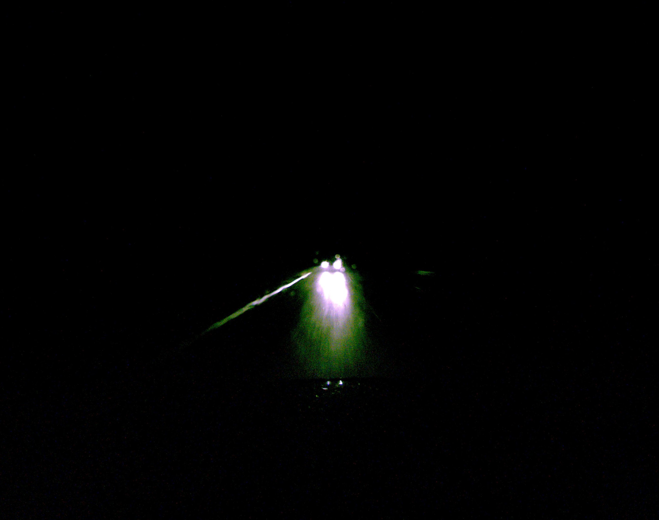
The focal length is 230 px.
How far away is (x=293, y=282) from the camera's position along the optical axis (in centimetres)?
1543

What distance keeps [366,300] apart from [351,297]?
935mm

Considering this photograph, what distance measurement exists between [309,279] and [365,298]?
9458mm

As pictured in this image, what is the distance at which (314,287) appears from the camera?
13.7 metres

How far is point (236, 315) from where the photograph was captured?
22.0 feet

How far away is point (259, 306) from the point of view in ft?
28.0

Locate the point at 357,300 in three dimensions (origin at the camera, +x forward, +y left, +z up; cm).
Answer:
(922, -106, -151)

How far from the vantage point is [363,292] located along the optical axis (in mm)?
11381

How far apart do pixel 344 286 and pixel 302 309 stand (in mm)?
6307

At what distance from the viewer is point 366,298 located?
9.50 m

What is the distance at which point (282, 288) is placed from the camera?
12.5 m

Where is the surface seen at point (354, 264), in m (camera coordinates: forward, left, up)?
(41.19, -4.16, -0.41)

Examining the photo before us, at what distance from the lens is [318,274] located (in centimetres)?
2345

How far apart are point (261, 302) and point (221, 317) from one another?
8.79ft

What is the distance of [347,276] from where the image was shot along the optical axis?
20.1 meters

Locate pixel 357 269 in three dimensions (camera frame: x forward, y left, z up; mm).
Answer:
(30612, -3512, -862)
